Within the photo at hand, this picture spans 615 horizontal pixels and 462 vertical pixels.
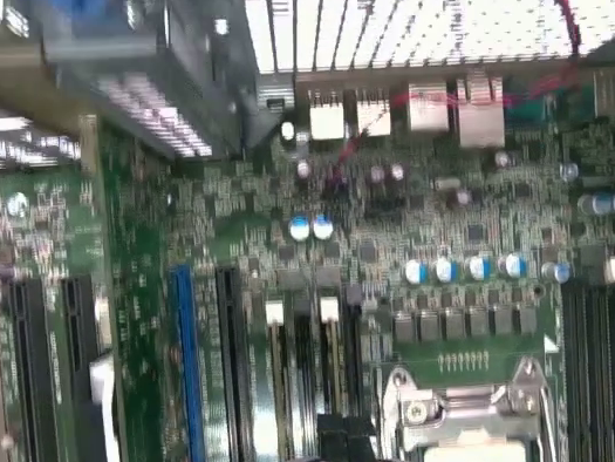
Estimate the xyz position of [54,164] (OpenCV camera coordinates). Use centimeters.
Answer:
(-9.9, -2.6, 18.4)

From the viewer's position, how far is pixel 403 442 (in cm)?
18.6

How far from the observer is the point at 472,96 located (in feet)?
0.544

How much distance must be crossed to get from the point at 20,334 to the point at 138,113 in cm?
11.6

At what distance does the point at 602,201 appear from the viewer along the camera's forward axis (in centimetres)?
18.7

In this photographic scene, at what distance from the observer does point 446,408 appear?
187 millimetres

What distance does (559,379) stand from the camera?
0.633 feet

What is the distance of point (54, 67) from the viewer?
88 millimetres

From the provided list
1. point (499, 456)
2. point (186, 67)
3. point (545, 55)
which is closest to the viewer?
point (186, 67)

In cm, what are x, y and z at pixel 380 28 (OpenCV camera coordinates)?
(1.9, -5.4, 12.7)

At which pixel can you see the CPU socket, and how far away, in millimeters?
[467, 427], 186 millimeters

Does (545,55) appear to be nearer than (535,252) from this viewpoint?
Yes

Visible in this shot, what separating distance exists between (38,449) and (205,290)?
0.093 m

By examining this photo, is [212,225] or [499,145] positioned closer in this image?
[499,145]

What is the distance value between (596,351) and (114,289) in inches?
7.45

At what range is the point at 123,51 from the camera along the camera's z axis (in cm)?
8.5

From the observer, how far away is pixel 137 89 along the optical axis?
0.342 feet

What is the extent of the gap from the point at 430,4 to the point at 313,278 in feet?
0.357
